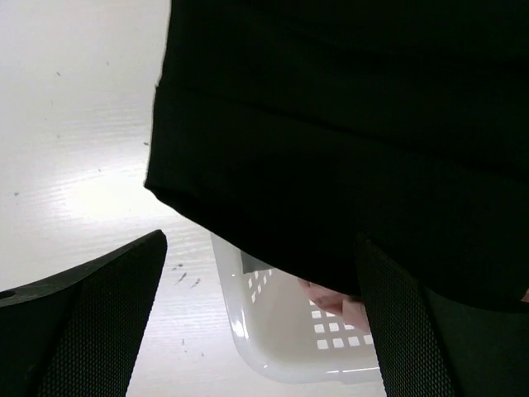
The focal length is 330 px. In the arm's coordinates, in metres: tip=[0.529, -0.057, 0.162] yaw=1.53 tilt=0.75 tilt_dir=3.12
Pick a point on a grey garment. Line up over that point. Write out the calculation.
Grey garment: at (252, 265)
Where the gripper would land: (263, 221)
Gap right in the picture ≈ -0.008 m
Gap up in the picture ≈ -0.029 m
Picture right, in the arm's axes = (cos(yaw), sin(yaw)) = (cos(1.53), sin(1.53)) = (0.041, 0.999)
Picture up, in the arm's axes = (-sin(yaw), cos(yaw)) = (-0.999, 0.041)
Move = gap right × picture right + gap up × picture up = -0.008 × (0.041, 0.999) + (-0.029) × (-0.999, 0.041) = (0.029, -0.009) m
Target = tip + move = (0.529, -0.057) + (0.029, -0.009) = (0.558, -0.066) m
Length of the move = √(0.029² + (-0.009)²) = 0.030 m
Already lined up (within 0.02 m)? 0.030 ≥ 0.02, so no
